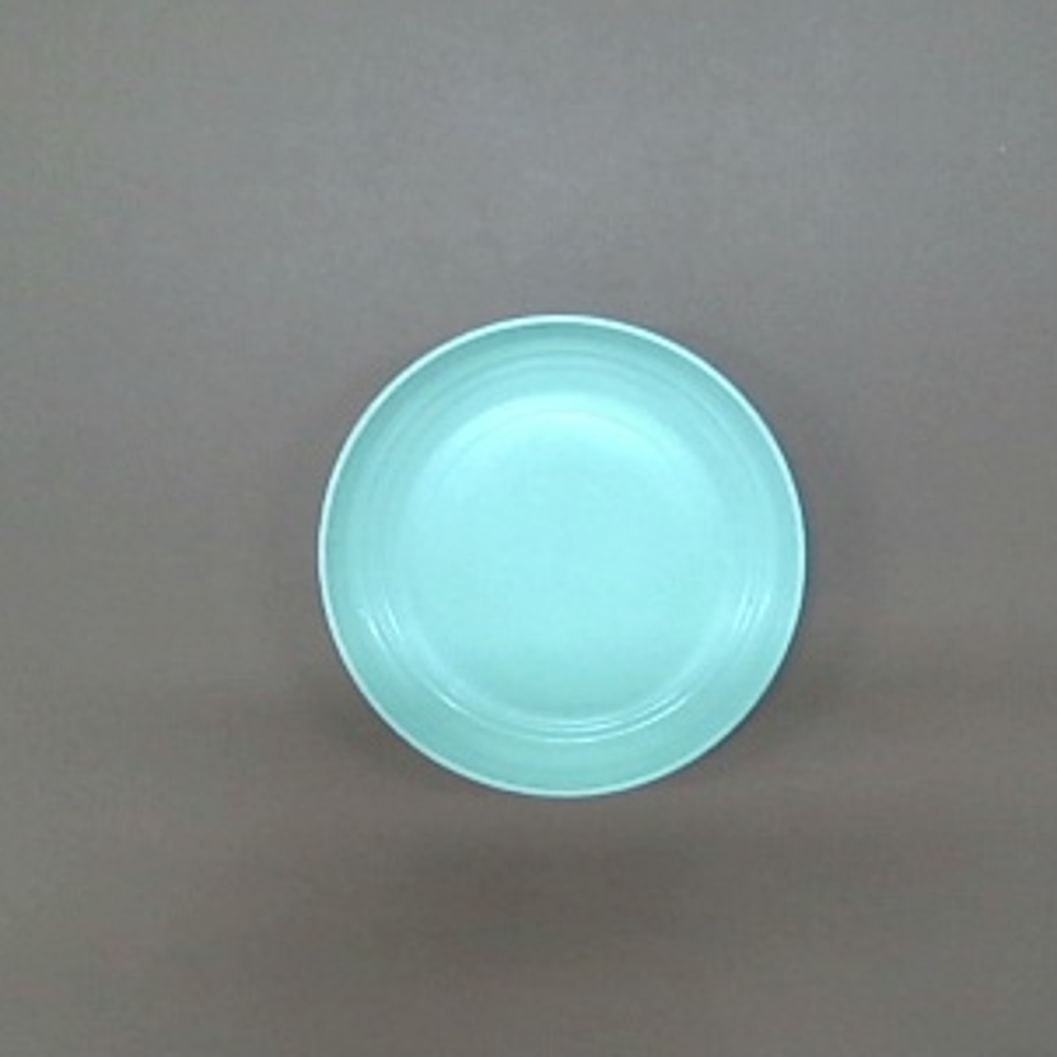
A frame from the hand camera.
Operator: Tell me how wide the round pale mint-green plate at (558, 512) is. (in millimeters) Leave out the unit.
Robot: 197
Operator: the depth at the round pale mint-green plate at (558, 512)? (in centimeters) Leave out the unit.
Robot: 57.0
